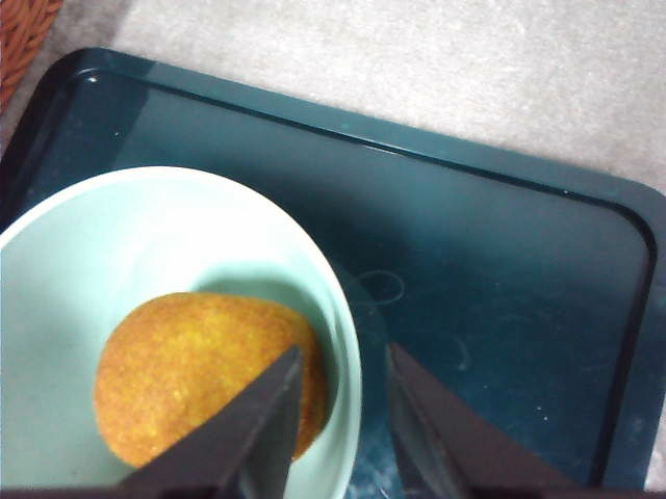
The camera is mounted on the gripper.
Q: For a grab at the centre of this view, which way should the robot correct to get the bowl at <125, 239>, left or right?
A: left
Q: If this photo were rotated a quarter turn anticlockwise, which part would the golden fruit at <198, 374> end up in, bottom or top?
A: bottom
